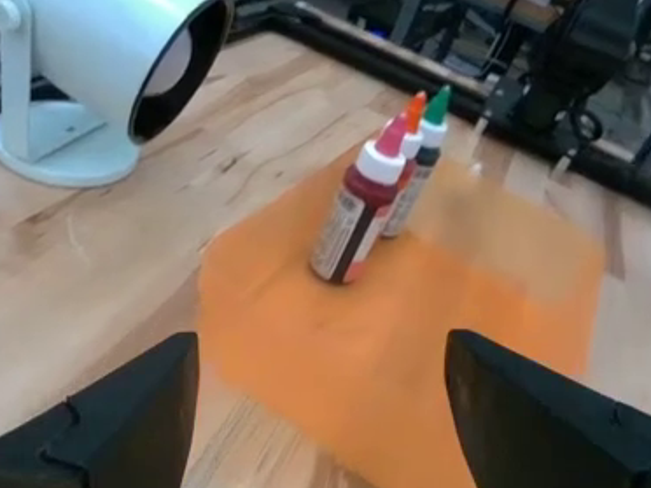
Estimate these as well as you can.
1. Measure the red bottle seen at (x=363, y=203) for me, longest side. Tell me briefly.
Approximately 4.6in.
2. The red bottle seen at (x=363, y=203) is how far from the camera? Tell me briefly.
14.1in, roughly.
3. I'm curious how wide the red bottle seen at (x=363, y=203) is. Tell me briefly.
Something like 1.3in.
